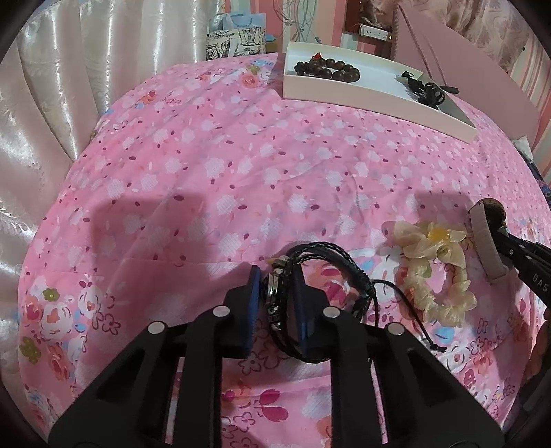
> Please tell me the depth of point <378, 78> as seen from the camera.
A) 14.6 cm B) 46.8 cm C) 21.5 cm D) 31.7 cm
D)
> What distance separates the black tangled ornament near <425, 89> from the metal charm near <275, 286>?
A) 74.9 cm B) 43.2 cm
B)
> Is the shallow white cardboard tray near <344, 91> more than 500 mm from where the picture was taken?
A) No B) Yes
A)
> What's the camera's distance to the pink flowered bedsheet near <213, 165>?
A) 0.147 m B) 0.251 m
A)
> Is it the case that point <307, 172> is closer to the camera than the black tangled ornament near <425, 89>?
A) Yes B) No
A)
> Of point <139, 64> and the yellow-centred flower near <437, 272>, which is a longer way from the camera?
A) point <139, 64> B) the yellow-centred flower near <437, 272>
A)
